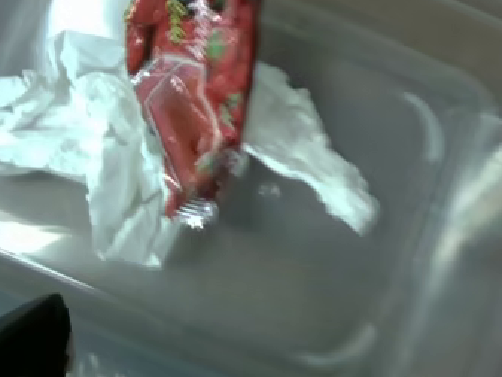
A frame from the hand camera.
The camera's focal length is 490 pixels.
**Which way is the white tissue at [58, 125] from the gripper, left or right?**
Left

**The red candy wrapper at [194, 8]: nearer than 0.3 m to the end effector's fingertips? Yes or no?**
Yes

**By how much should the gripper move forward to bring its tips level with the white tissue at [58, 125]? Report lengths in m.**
0.133 m

